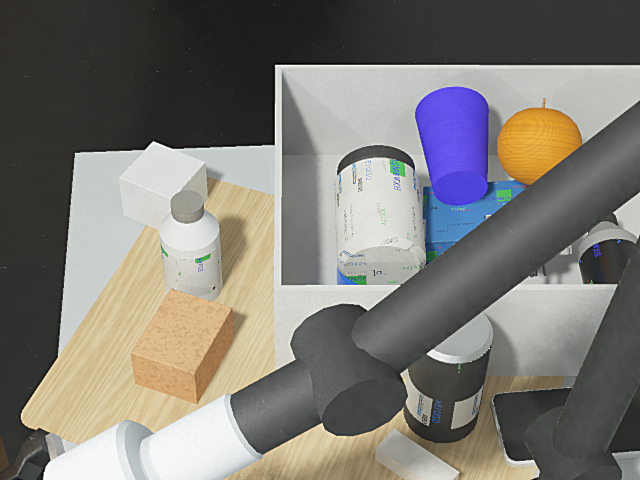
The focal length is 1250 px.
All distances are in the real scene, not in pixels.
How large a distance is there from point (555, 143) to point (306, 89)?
269 millimetres

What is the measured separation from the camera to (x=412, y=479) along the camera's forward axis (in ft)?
3.448

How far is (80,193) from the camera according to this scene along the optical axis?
4.237 ft

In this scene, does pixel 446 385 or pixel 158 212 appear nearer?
pixel 446 385

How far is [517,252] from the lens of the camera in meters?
0.698

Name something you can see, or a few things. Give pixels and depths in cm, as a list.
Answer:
- cup [455, 143]: 117.6 cm
- bottle [191, 247]: 112.8 cm

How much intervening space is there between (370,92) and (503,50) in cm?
136.1

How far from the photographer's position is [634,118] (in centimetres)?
68.6

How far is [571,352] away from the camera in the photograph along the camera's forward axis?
1113mm

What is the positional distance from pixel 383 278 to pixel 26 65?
155.6 centimetres

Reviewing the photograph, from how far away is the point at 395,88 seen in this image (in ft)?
4.159

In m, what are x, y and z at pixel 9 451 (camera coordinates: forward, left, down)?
(1.878, 0.468, 0.319)

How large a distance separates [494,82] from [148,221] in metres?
0.377

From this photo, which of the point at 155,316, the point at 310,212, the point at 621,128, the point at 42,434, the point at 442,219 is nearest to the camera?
the point at 621,128

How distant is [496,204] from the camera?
1.193 m

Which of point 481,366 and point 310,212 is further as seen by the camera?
point 310,212

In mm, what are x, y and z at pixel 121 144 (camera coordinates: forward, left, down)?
(2352, 375, -180)

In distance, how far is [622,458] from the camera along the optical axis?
1080 mm
